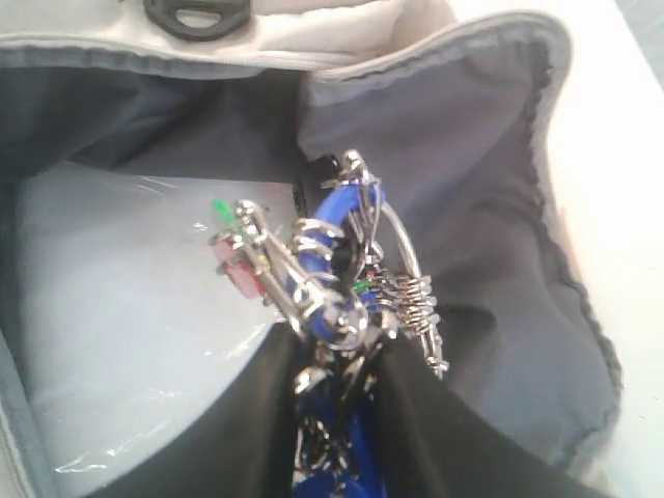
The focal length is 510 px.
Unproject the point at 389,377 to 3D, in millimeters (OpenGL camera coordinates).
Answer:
(10, -25, -84)

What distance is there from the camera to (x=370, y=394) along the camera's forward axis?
0.282 ft

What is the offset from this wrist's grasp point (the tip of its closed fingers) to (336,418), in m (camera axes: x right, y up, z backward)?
(-0.001, -0.003, 0.022)

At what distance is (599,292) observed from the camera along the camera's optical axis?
464 millimetres

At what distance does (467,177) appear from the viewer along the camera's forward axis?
331 mm

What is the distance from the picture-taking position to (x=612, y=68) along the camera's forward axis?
54.7cm

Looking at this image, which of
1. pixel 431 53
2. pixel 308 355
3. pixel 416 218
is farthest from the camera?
pixel 416 218

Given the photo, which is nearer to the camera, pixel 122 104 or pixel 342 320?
pixel 342 320

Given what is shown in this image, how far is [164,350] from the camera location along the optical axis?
303mm

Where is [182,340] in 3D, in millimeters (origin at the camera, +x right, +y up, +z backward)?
(-90, -69, -309)

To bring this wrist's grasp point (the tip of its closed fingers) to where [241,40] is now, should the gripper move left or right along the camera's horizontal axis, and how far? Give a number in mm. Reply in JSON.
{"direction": "left", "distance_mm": 48}

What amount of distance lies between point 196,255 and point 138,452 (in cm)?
11.6

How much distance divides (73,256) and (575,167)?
438 mm

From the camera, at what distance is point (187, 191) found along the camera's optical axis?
334 mm

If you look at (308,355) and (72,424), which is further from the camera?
(72,424)

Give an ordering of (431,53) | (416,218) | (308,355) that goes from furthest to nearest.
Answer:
(416,218) > (431,53) > (308,355)

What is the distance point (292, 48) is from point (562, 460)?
291 mm

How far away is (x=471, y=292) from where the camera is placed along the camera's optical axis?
0.32 metres

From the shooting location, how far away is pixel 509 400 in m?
0.30

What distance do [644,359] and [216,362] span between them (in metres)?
0.38

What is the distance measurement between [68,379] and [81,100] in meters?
0.15

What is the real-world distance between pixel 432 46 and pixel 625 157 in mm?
362

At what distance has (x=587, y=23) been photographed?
1.823ft

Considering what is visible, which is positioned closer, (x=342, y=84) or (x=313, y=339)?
(x=313, y=339)

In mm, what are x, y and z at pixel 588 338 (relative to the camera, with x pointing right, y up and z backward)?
(174, -76, -349)

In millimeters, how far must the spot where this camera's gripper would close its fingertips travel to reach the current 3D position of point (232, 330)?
217

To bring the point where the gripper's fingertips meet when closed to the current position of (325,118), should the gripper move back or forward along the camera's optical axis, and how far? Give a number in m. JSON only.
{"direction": "forward", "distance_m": 0.153}
